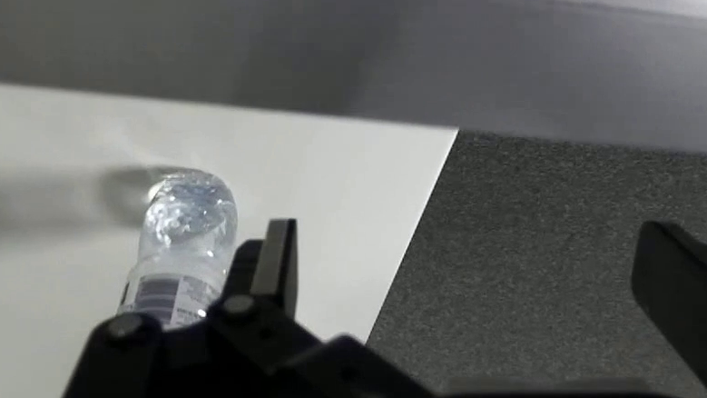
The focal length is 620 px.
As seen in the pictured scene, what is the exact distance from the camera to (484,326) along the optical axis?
2.335 metres

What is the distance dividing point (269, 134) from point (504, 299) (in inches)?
75.36

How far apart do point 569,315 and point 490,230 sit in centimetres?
58.9

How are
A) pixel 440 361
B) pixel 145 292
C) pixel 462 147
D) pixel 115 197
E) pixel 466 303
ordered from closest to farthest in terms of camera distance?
1. pixel 145 292
2. pixel 115 197
3. pixel 462 147
4. pixel 466 303
5. pixel 440 361

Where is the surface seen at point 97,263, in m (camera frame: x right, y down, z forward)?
(-0.214, 0.054, 0.519)

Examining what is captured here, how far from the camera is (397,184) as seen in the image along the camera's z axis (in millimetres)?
468

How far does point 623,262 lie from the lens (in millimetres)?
2093

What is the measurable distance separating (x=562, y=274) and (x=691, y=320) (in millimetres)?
2091

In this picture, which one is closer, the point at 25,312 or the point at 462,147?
the point at 25,312

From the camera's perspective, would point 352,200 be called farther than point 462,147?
No

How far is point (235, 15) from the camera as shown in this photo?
8.4 cm

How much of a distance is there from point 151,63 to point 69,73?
0.012 metres

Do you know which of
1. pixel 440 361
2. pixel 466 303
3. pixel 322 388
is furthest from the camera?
pixel 440 361

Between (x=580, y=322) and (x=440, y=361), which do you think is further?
(x=440, y=361)

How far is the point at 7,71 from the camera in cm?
8.9

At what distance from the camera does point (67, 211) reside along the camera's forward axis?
1.562 ft

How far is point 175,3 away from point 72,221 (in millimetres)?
449

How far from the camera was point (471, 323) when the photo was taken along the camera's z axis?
2323mm

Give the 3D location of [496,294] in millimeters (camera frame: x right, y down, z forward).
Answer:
(497, 331, 2191)

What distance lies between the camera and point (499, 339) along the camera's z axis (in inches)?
94.44

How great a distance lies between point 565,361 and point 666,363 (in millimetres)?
405

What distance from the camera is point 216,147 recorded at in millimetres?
437

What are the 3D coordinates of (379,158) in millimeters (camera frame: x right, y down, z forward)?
(19, -30, 450)
